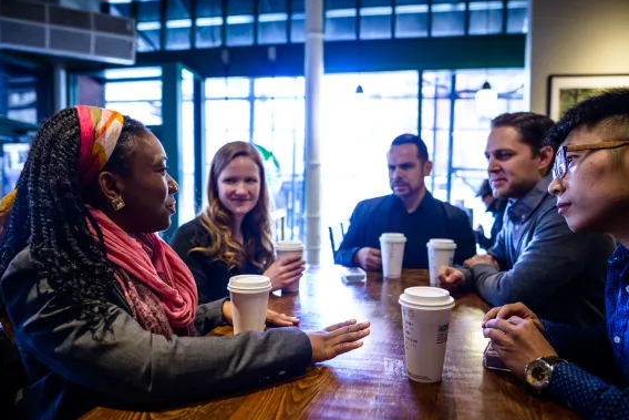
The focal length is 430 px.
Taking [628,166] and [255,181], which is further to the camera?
[255,181]

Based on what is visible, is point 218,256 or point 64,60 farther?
point 64,60

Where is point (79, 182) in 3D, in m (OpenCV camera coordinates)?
(-0.57, -0.07, 1.06)

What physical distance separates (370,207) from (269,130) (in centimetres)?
361

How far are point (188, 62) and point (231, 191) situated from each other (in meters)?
4.40

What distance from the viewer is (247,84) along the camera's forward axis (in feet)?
20.3

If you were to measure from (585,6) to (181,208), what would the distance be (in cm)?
522

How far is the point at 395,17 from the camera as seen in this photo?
5.58 metres

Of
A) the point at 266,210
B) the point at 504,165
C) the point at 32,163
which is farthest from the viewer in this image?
the point at 266,210

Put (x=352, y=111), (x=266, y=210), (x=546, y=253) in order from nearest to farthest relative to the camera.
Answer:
1. (x=546, y=253)
2. (x=266, y=210)
3. (x=352, y=111)

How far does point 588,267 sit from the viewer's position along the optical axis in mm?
1556

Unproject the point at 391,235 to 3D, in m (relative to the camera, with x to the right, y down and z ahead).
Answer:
(0.37, 0.12, 2.06)

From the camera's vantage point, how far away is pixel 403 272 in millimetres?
2387

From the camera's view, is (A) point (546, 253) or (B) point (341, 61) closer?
(A) point (546, 253)

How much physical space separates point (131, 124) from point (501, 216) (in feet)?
10.4

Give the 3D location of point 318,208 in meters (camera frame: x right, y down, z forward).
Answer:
(0.05, -0.01, 5.20)

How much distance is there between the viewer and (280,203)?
230 inches

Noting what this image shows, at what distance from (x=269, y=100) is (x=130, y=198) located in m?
5.25

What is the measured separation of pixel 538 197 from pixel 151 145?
152 centimetres

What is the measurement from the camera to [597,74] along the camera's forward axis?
14.5ft

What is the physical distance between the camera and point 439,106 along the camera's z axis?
5.62 m

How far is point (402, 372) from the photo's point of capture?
1.05 metres

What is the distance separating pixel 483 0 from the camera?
5347mm
